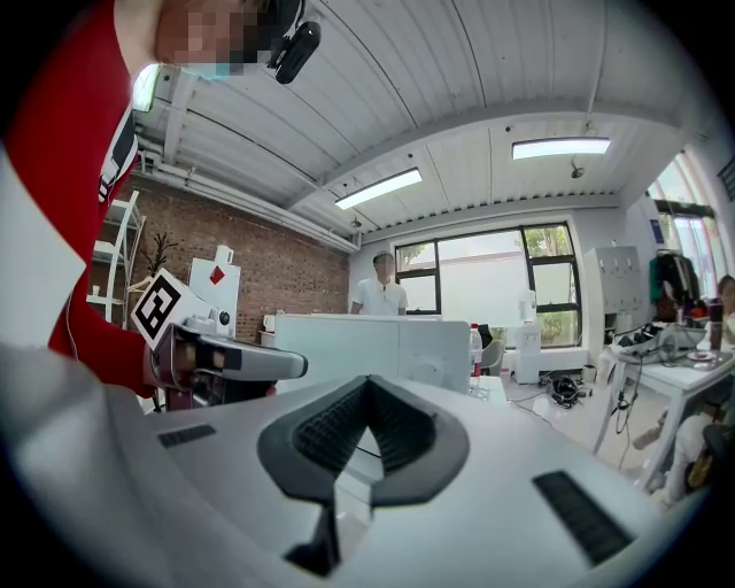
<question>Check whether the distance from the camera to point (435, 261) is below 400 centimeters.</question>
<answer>Yes.</answer>
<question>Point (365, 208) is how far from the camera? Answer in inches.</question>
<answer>Looking through the camera, point (365, 208) is about 116.0 inches away.</answer>
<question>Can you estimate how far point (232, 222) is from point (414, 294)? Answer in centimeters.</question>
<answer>distance from point (414, 294) to point (232, 222) is roughly 347.7 centimeters</answer>
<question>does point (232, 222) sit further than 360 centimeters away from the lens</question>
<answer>No.</answer>
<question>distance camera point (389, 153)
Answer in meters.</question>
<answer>The distance from the camera to point (389, 153) is 1.555 meters.</answer>
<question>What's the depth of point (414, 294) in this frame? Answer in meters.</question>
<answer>From the viewpoint of this photo, point (414, 294) is 3.550 meters away.</answer>
